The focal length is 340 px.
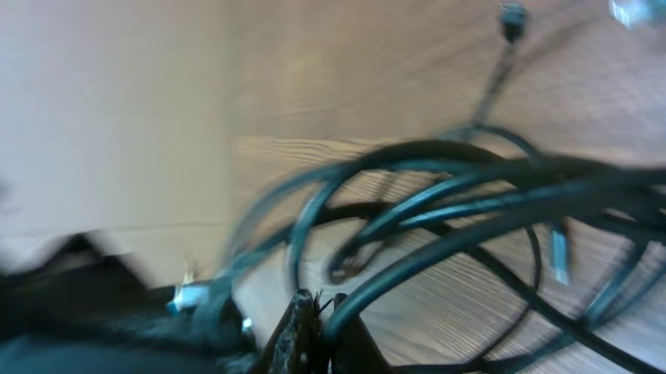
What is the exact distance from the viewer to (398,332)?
1.039 ft

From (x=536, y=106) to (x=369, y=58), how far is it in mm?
186

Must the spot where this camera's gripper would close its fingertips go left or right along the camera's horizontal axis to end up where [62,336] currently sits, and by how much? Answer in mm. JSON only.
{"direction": "left", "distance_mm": 84}

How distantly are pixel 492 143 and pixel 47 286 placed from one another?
0.247m

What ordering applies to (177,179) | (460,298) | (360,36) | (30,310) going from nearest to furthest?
(30,310) → (460,298) → (360,36) → (177,179)

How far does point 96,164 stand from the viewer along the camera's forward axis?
2.268 ft

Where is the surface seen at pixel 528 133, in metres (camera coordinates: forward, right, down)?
(0.207, 0.122, -0.032)

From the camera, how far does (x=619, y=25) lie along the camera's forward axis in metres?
0.167

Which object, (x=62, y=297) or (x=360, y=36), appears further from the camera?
(x=360, y=36)

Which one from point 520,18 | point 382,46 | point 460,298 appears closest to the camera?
point 520,18

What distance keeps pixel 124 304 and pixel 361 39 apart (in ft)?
1.077

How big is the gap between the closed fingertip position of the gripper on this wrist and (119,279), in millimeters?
85

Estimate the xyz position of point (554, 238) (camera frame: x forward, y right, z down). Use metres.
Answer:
(0.196, 0.131, 0.031)

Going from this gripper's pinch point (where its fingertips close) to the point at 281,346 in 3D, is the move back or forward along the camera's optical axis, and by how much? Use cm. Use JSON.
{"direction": "back", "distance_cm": 3.2}

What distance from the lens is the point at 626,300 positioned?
6.57 inches

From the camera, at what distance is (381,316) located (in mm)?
338

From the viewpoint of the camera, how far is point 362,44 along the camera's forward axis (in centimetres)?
35.7

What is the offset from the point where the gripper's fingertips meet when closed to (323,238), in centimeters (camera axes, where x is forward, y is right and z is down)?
(34.3, -0.9, 3.4)

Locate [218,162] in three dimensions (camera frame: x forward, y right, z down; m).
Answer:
(0.830, -0.276, -0.056)

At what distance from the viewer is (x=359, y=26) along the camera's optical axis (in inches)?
14.20

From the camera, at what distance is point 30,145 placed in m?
0.631

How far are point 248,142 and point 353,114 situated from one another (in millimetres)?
405

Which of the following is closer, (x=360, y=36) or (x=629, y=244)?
(x=629, y=244)

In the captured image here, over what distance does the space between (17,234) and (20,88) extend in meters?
0.272

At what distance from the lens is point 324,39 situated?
42.8 centimetres

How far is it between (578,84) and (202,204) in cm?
78.5

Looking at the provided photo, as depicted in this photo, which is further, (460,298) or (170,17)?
(170,17)
